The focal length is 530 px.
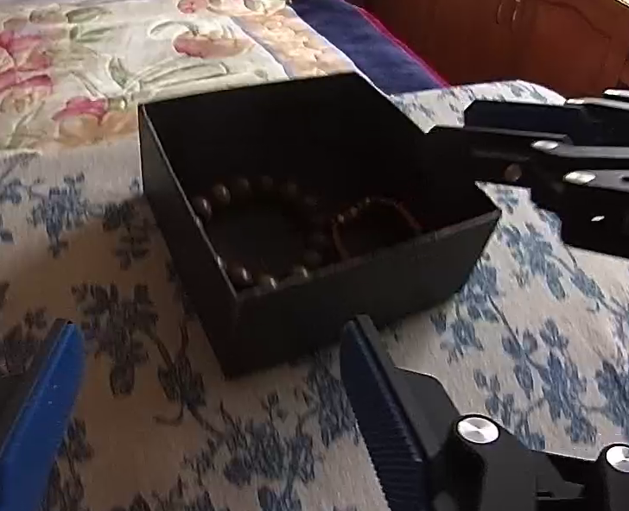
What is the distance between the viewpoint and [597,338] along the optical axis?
0.854 feet

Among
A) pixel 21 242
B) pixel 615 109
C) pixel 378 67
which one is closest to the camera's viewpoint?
pixel 615 109

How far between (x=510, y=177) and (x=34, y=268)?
211 mm

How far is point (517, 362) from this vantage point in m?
0.244

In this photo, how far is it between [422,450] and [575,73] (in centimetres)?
146.0

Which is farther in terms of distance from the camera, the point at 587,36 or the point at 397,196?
the point at 587,36

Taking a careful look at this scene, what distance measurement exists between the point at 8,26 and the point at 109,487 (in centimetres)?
118.0

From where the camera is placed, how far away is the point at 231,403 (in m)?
0.207

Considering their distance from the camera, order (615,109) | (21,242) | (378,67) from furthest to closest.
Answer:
(378,67)
(21,242)
(615,109)

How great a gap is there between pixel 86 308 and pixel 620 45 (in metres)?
1.362

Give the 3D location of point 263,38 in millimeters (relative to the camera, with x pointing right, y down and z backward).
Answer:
(-103, -474, -1094)

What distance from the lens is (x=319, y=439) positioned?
203mm

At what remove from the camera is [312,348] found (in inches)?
8.83

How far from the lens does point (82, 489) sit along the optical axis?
16.8 cm

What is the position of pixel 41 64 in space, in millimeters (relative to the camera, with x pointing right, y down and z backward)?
(-527, -372, -893)

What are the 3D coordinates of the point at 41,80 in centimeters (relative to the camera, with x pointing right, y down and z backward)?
(-49.8, -32.0, -85.0)

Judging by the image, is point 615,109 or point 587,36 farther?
point 587,36

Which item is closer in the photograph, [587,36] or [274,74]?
[274,74]

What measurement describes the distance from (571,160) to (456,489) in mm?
103

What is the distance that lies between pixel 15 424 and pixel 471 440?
0.240 feet

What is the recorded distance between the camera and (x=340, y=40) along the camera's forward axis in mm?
1136

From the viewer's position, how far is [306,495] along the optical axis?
0.186 meters

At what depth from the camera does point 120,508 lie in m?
0.167
